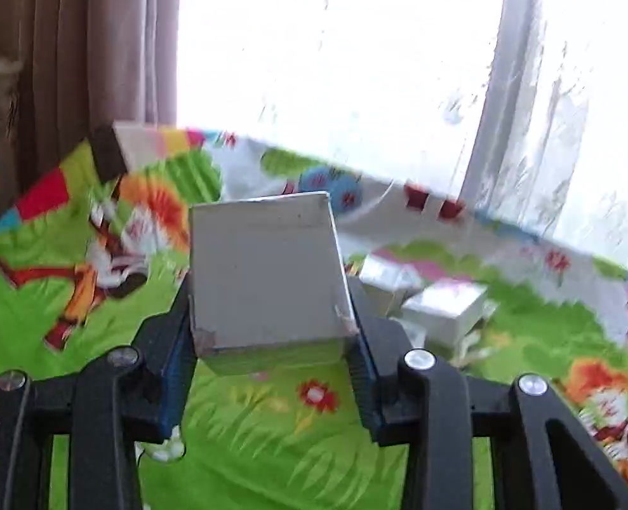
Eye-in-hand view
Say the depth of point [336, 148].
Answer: about 682 mm
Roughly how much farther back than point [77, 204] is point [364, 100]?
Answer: about 253 mm
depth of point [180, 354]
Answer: about 84 mm
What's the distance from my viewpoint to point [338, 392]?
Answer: about 330 mm
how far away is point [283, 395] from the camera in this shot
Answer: about 317 mm
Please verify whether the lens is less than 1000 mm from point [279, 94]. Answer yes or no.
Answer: yes
